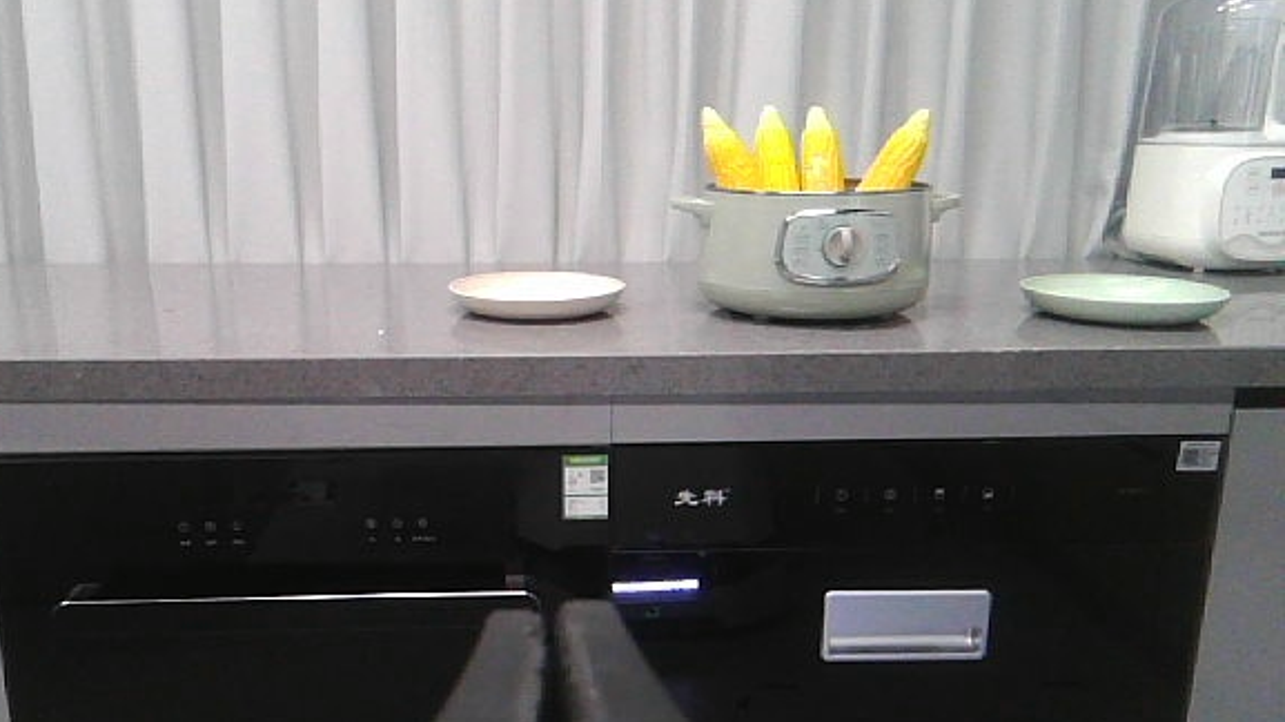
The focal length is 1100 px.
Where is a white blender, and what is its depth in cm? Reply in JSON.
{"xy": [1208, 159], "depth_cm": 140.1}
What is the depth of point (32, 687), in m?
1.065
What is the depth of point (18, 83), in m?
1.563
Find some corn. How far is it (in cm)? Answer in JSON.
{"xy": [896, 166], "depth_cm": 116.0}
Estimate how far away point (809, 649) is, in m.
1.090
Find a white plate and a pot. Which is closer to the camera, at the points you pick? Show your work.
White plate: at (600, 293), depth: about 123.9 cm
Pot: at (842, 255), depth: about 105.9 cm
Depths: 105.9 < 123.9
Closer: pot
